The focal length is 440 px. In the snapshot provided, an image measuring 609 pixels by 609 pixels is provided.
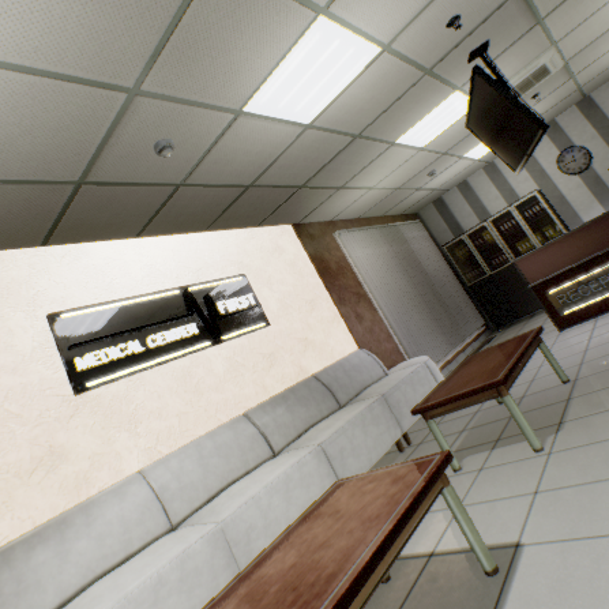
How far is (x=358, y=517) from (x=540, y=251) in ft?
19.0

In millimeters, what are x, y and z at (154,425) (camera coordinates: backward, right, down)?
(-3948, -1354, 1067)

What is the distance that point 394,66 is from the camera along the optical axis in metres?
4.00

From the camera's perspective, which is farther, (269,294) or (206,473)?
(269,294)

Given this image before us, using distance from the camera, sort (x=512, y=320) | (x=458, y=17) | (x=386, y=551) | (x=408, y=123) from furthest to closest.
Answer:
(x=512, y=320) → (x=408, y=123) → (x=458, y=17) → (x=386, y=551)

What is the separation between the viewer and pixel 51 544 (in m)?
2.89

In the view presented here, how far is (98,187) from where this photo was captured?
344 centimetres

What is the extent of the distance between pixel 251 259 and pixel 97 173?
279 centimetres

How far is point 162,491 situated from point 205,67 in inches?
125

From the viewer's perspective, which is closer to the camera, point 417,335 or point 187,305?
point 187,305

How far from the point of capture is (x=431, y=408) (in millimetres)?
3588

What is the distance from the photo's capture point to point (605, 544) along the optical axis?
2079 mm

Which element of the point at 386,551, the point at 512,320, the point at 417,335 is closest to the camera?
the point at 386,551

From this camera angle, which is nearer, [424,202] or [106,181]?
[106,181]

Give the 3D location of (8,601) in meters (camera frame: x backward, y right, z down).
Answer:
(-2.59, -1.72, 1.71)

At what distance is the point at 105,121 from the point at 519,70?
5.36 meters

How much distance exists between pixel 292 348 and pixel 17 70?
420cm

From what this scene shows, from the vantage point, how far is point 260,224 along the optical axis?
6200mm

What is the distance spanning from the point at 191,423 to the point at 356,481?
6.93ft

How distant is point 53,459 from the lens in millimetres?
3282

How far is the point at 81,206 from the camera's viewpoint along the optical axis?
3.57 metres

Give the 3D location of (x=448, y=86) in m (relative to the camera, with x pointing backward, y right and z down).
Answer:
(-5.05, 1.70, -2.59)

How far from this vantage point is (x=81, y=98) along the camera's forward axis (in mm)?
2501
